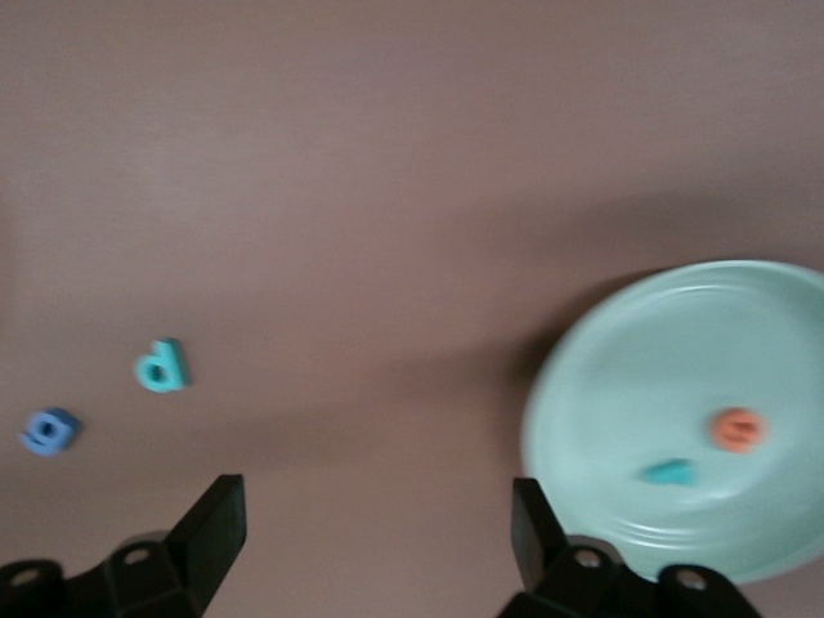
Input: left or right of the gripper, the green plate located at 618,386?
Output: right
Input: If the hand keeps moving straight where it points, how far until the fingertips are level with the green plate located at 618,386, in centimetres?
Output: Approximately 12.5 centimetres.
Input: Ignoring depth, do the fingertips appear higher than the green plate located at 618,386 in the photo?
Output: No.
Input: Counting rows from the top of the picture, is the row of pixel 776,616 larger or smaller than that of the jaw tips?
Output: Larger.
